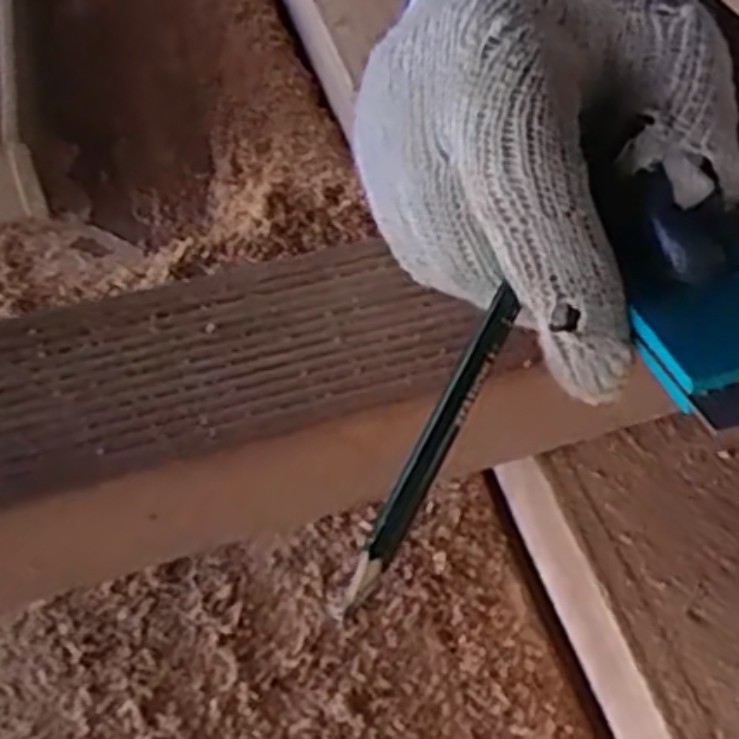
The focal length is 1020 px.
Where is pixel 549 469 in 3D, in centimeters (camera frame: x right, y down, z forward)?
(5.8, 3.1, 32.5)

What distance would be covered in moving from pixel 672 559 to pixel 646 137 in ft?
0.440

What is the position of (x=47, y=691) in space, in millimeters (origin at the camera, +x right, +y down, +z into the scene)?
(-95, 95, 337)

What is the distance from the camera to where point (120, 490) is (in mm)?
283

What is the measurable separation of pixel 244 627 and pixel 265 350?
0.315 ft

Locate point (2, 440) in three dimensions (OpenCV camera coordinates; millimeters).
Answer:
(-95, 17, 287)

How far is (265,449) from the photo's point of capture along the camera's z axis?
0.289 meters

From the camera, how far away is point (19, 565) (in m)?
0.293

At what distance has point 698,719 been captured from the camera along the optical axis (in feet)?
0.905

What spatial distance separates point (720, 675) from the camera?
282 mm

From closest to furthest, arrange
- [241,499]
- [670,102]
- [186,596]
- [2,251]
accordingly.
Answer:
[670,102]
[241,499]
[186,596]
[2,251]

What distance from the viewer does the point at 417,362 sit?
29.8 cm

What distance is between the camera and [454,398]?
23.7 centimetres

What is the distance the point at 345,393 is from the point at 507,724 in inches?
4.52

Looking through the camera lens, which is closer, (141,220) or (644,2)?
(644,2)

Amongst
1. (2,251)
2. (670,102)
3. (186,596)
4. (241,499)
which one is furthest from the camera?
(2,251)

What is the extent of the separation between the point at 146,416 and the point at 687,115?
0.165 m

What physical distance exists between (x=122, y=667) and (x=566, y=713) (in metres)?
0.137

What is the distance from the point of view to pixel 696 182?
0.763 feet

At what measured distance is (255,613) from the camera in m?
0.347

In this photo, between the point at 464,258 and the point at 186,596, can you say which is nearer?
the point at 464,258

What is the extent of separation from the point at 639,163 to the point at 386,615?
6.97 inches

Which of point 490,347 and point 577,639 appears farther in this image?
point 577,639
